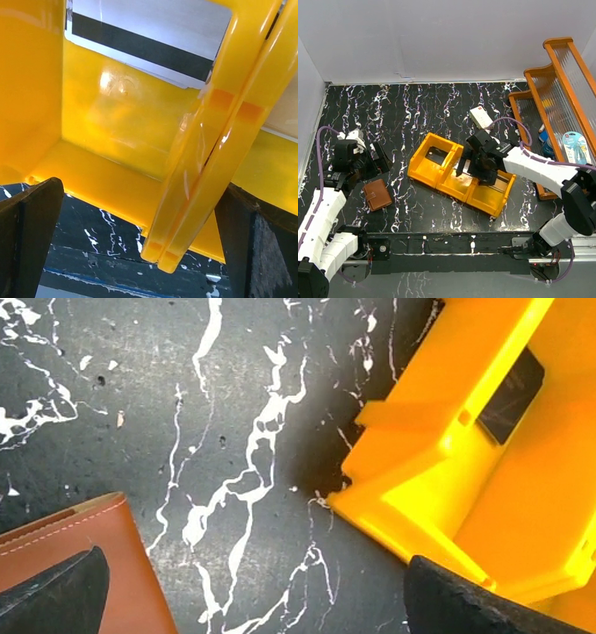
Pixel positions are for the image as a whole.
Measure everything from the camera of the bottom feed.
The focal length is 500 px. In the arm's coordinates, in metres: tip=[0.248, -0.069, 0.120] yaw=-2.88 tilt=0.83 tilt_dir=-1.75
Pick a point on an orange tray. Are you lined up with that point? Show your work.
Orange tray: at (403, 449)
Going straight down, the gripper lands at: (161, 506)
Offset right in the image ~ 0.102 m
Offset up in the image ~ 0.029 m
Image right, in the arm's axes = (cos(yaw), sin(yaw)) = (cos(-2.88), sin(-2.88)) = (-0.966, -0.259)
Image up, in the arm's axes = (-sin(yaw), cos(yaw)) = (0.259, -0.966)
Move = offset right * image right + offset up * image up = 0.102 * (-0.966, -0.259) + 0.029 * (0.259, -0.966) = (-0.091, -0.054) m
Goal = tip + move = (0.248, -0.069) + (-0.091, -0.054) = (0.157, -0.123) m
Distance to move = sqrt((-0.091)**2 + (-0.054)**2) = 0.106 m
Lined up (within 0.02 m)? 0.106 >= 0.02, so no
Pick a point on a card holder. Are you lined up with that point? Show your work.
Card holder: at (125, 623)
Going straight down, the gripper lands at: (161, 506)
Offset right in the image ~ -0.021 m
Offset up in the image ~ -0.049 m
Image right, in the arm's axes = (cos(yaw), sin(yaw)) = (cos(-2.88), sin(-2.88)) = (-0.966, -0.259)
Image up, in the arm's axes = (-sin(yaw), cos(yaw)) = (0.259, -0.966)
Move = offset right * image right + offset up * image up = -0.021 * (-0.966, -0.259) + (-0.049) * (0.259, -0.966) = (0.008, 0.053) m
Goal = tip + move = (0.248, -0.069) + (0.008, 0.053) = (0.256, -0.016) m
Distance to move = sqrt(0.008**2 + 0.053**2) = 0.054 m
Lined up (within 0.02 m)? 0.054 >= 0.02, so no
